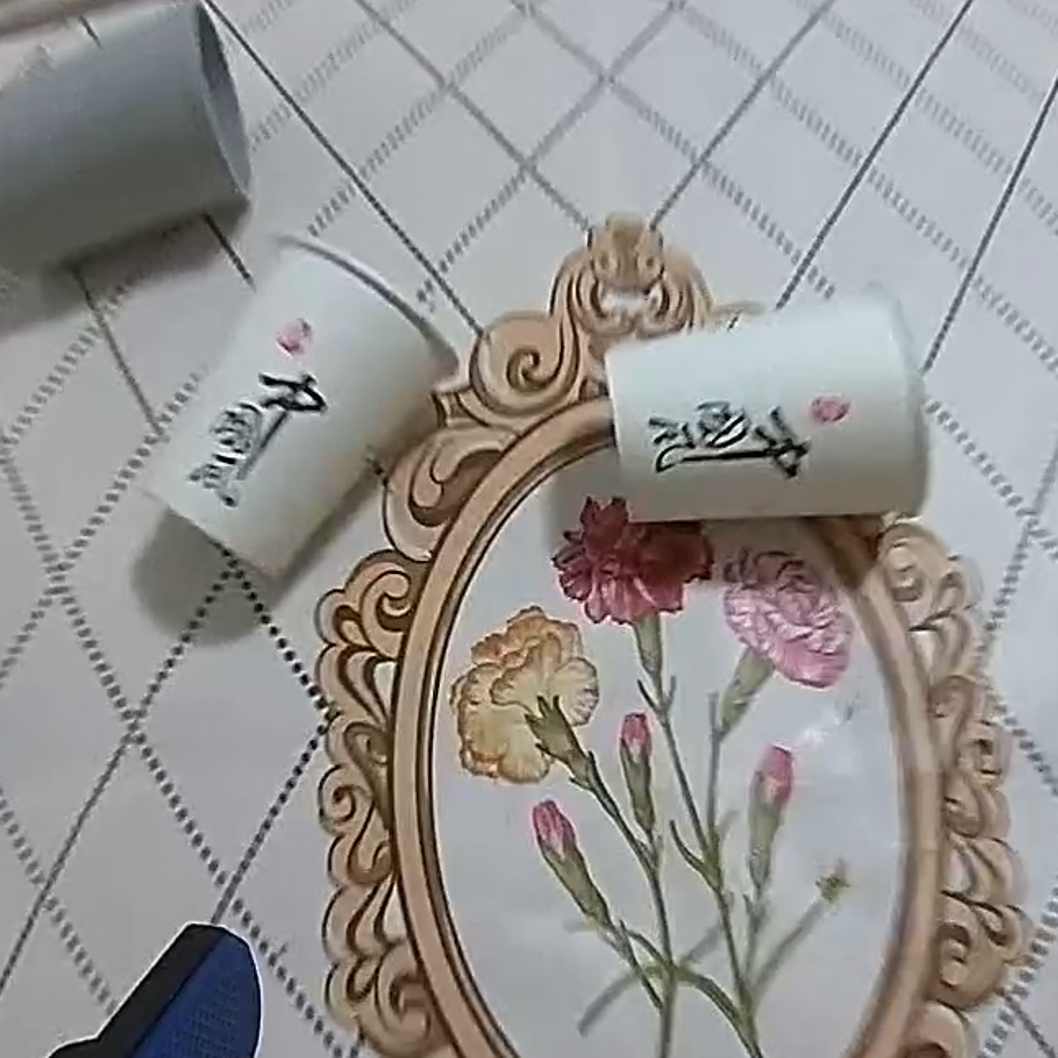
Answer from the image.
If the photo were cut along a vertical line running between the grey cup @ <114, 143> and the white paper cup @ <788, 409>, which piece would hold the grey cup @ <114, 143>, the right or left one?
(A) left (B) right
A
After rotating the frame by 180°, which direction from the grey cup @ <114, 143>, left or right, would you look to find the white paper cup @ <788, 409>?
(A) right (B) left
B
